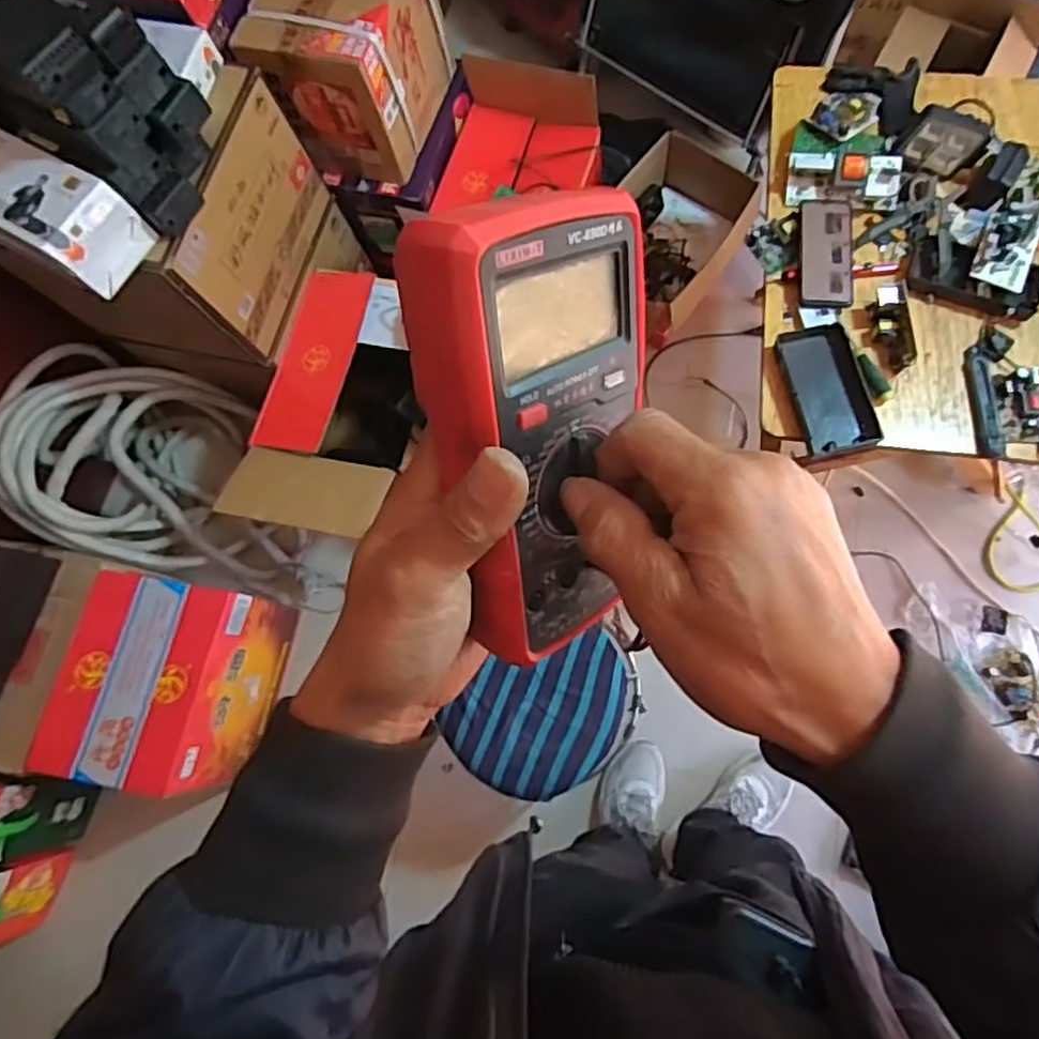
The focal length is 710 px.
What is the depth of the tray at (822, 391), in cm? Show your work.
Endpoints: (807, 328), (847, 454)
Real span ~ 18.5 cm
Span in pixels = sqrt((847 - 807)**2 + (454 - 328)**2) = 132 px
Distance from the camera = focal length * real span / span in pixels = 710 * 18.5 / 132 = 99.5 cm
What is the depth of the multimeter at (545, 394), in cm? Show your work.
Endpoints: (494, 198), (563, 646)
Real span ~ 18.1 cm
Span in pixels = sqrt((563 - 494)**2 + (646 - 198)**2) = 453 px
Distance from the camera = focal length * real span / span in pixels = 710 * 18.1 / 453 = 28.4 cm
